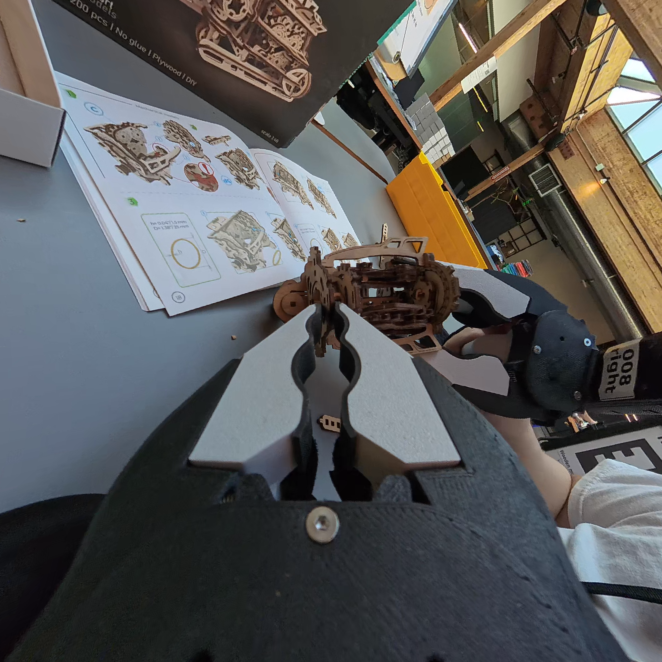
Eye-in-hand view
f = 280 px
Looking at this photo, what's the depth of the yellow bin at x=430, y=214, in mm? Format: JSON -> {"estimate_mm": 606}
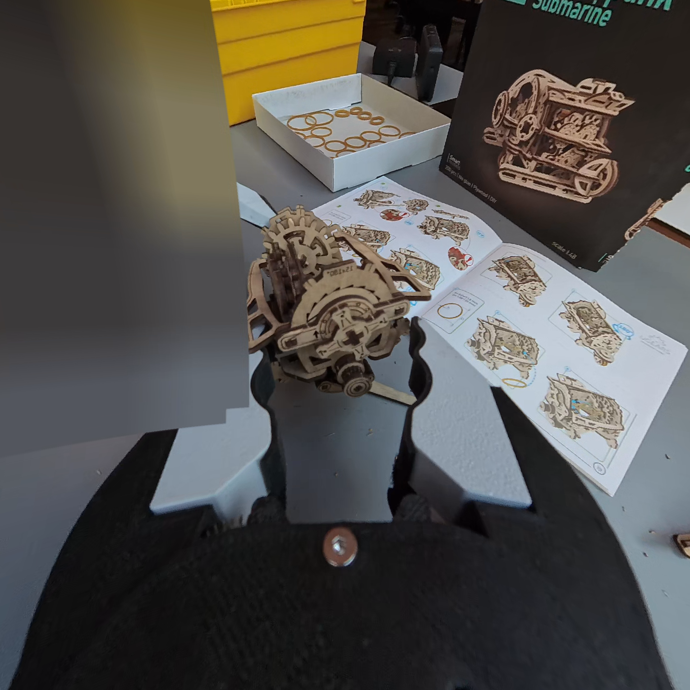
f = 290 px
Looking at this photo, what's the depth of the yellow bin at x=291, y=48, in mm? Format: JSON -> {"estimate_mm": 367}
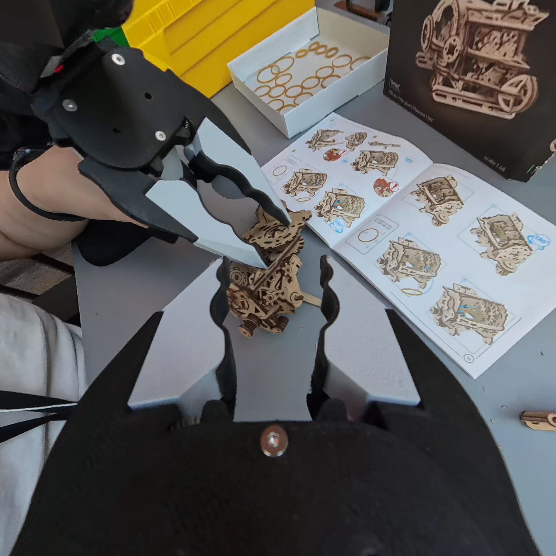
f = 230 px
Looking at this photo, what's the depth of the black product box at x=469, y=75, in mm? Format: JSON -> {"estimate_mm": 200}
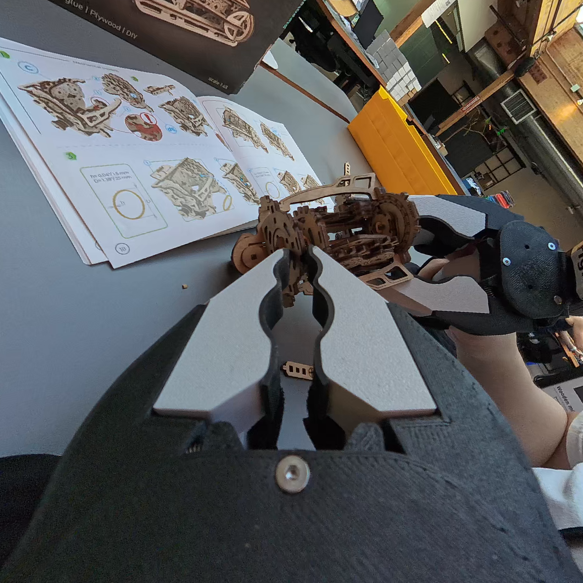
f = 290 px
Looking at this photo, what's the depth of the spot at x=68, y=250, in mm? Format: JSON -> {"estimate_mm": 137}
